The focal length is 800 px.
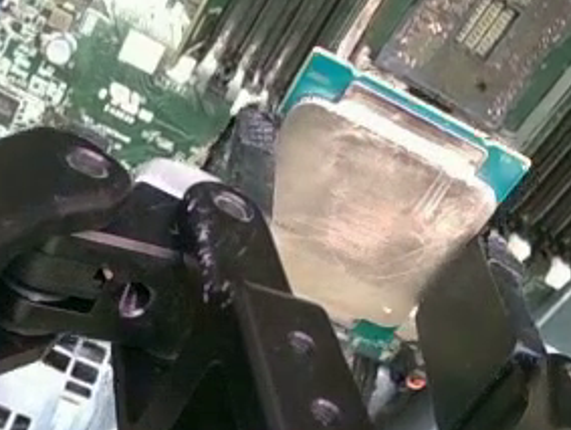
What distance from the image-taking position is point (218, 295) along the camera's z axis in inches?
3.69

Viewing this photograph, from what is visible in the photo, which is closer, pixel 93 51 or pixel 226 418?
pixel 226 418

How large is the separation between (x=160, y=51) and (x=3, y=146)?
0.187m

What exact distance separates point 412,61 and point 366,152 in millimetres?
141

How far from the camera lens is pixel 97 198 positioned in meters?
0.101

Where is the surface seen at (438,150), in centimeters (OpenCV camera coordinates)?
(2.7, -1.1, 14.1)

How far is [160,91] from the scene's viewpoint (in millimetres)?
288

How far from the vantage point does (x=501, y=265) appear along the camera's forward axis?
14.3 cm

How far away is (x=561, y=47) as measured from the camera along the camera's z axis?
0.269m

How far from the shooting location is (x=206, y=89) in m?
0.271

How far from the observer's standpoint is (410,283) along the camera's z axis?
0.155 metres

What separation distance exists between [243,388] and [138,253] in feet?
0.104

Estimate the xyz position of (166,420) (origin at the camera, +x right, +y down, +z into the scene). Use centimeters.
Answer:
(-1.4, 2.5, 9.6)

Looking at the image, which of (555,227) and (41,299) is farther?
(555,227)

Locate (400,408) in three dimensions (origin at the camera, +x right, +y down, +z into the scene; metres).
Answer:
(0.055, 0.093, 0.378)

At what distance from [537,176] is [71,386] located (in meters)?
0.205

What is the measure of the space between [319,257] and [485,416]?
0.150ft

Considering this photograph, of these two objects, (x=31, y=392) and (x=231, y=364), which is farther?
(x=31, y=392)

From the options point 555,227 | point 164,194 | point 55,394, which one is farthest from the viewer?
point 55,394

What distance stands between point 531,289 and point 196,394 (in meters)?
0.257

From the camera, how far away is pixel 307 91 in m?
0.137

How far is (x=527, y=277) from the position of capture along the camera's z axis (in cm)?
32.1

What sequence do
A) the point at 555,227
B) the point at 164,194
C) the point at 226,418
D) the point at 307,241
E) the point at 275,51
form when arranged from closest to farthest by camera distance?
1. the point at 226,418
2. the point at 164,194
3. the point at 307,241
4. the point at 275,51
5. the point at 555,227
